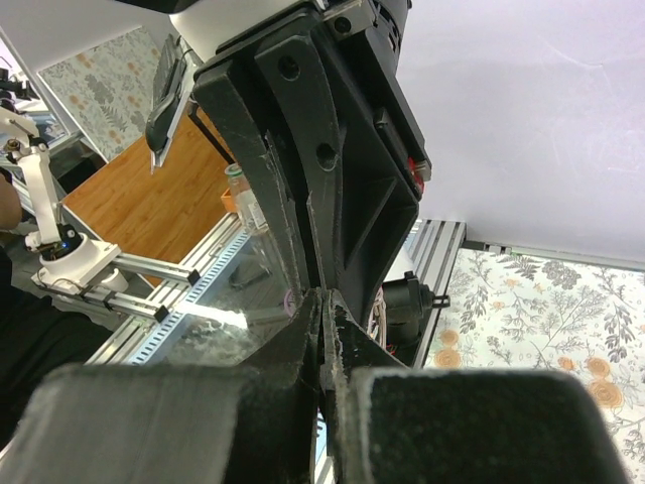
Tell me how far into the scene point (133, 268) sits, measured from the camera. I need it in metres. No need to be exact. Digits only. 0.92
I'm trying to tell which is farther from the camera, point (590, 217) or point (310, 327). point (590, 217)
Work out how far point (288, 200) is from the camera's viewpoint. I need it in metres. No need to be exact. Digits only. 0.16
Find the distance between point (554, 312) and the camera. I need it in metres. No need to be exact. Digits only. 0.62
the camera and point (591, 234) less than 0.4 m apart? no
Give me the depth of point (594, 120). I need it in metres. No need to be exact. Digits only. 0.59
